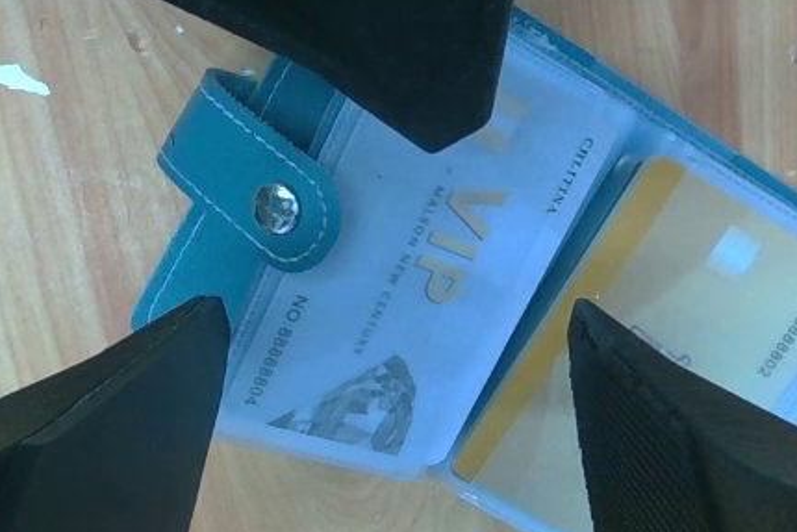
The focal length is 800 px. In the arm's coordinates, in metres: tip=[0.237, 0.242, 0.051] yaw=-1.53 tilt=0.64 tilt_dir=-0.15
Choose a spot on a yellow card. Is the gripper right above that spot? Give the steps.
Yellow card: pixel (720, 284)
Where the gripper would land: (382, 288)
Gap right in the image ≈ 0.073 m
Gap up in the image ≈ -0.001 m
Image right, in the arm's axes = (cos(yaw), sin(yaw)) = (cos(-1.53), sin(-1.53)) = (0.041, -0.999)
Image up, in the arm's axes = (-sin(yaw), cos(yaw)) = (0.999, 0.041)
Move = gap right × image right + gap up × image up = 0.073 × (0.041, -0.999) + (-0.001) × (0.999, 0.041) = (0.002, -0.073) m
Target = tip + move = (0.237, 0.242) + (0.002, -0.073) = (0.239, 0.169) m
Distance to move = √(0.002² + (-0.073)²) = 0.073 m
Lined up (within 0.02 m)? 0.073 ≥ 0.02, so no
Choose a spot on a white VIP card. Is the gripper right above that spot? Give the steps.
White VIP card: pixel (371, 340)
Where the gripper would land: (382, 288)
Gap right in the image ≈ -0.002 m
Gap up in the image ≈ -0.011 m
Image right, in the arm's axes = (cos(yaw), sin(yaw)) = (cos(-1.53), sin(-1.53)) = (0.041, -0.999)
Image up, in the arm's axes = (-sin(yaw), cos(yaw)) = (0.999, 0.041)
Move = gap right × image right + gap up × image up = -0.002 × (0.041, -0.999) + (-0.011) × (0.999, 0.041) = (-0.011, 0.002) m
Target = tip + move = (0.237, 0.242) + (-0.011, 0.002) = (0.226, 0.244) m
Distance to move = √((-0.011)² + 0.002²) = 0.011 m
Lined up (within 0.02 m)? 0.011 < 0.02, so yes
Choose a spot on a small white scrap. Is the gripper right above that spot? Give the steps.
Small white scrap: pixel (4, 75)
Where the gripper would land: (382, 288)
Gap right in the image ≈ -0.075 m
Gap up in the image ≈ 0.043 m
Image right, in the arm's axes = (cos(yaw), sin(yaw)) = (cos(-1.53), sin(-1.53)) = (0.041, -0.999)
Image up, in the arm's axes = (-sin(yaw), cos(yaw)) = (0.999, 0.041)
Move = gap right × image right + gap up × image up = -0.075 × (0.041, -0.999) + 0.043 × (0.999, 0.041) = (0.040, 0.077) m
Target = tip + move = (0.237, 0.242) + (0.040, 0.077) = (0.277, 0.319) m
Distance to move = √(0.040² + 0.077²) = 0.087 m
Lined up (within 0.02 m)? 0.087 ≥ 0.02, so no
